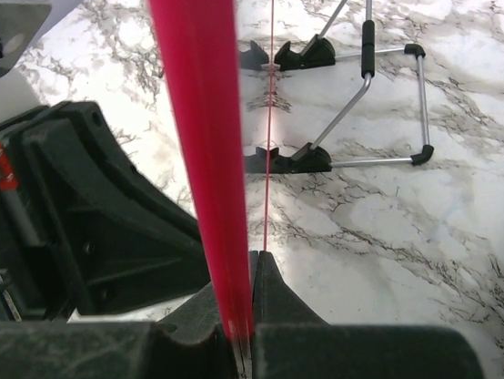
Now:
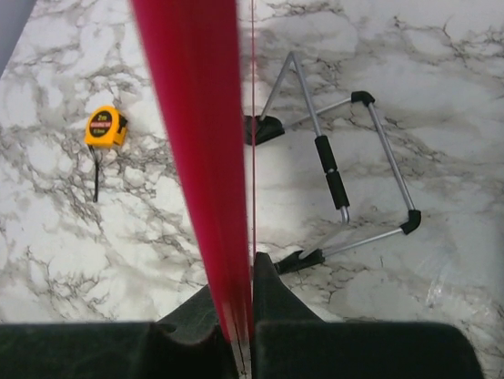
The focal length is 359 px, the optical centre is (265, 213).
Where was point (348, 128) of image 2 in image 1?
[412, 77]
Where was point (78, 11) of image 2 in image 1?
out of view
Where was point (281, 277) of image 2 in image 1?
[298, 178]
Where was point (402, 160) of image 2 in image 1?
[450, 115]
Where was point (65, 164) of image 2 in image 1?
[147, 43]
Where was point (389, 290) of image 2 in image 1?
[394, 216]
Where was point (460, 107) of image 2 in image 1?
out of view
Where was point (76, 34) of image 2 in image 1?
out of view
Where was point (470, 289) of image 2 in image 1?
[472, 237]
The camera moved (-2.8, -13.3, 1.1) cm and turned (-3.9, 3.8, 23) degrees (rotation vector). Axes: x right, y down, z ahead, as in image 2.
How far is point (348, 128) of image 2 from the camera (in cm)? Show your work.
Match in image 1: (412, 77)
Lens distortion: small
With the camera's turn undone = (412, 77) rotated by (3.9, -3.8, -23) degrees = (320, 9)
Disparity in y = 9 - 128 = -119 px
Pixels from centre = 9 - 213 = -204 px
Depth = (focal length * move down - pixels from centre * move ahead) / disparity = (359 * (-13.3) - (-204) * 1.1) / (-119) = (-4774.7 - (-224.4)) / (-119) = -4550.3 / (-119) = 38.2 cm
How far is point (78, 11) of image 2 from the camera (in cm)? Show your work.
Match in image 1: out of view, so can't triangulate
Depth by eye ~ 59.4 cm
